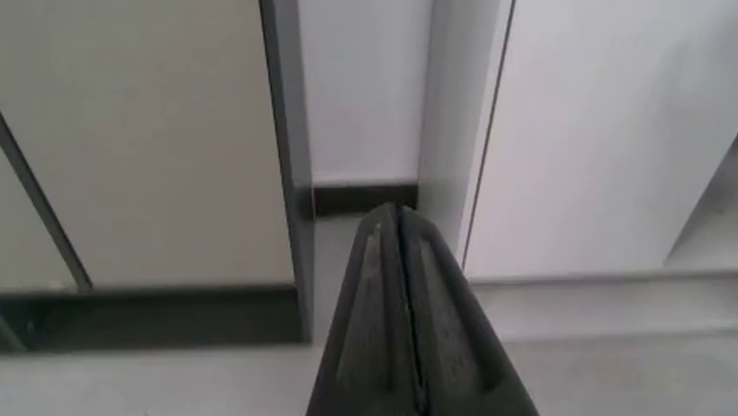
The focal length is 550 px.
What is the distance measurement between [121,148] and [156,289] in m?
0.185

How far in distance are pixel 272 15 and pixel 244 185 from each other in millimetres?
161

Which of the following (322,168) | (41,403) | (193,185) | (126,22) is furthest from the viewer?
(322,168)

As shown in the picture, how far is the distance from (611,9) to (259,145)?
0.969 feet

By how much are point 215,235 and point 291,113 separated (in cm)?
14.4

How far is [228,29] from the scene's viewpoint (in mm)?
412

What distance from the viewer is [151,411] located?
618 mm

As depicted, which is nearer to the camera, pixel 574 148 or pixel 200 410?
pixel 574 148

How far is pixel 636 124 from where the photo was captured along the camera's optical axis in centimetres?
49.3

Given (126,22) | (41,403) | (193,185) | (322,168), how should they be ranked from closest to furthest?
(126,22), (193,185), (41,403), (322,168)

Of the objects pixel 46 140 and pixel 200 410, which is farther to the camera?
pixel 200 410

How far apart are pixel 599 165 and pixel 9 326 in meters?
0.662

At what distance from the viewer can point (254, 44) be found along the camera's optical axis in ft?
1.380

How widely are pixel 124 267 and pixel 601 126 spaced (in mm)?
482

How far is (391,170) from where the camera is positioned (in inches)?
32.52

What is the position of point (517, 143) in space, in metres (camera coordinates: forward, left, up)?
(0.497, -0.130, 0.057)

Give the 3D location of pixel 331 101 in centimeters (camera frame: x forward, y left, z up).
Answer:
(74.9, 5.2, 14.2)

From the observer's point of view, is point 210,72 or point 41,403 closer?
point 210,72

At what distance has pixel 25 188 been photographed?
0.492m

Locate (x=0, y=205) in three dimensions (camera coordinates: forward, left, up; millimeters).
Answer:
(503, 346, 3)

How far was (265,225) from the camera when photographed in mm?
538

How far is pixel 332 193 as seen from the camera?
2.771ft

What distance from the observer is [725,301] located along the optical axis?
2.385 feet
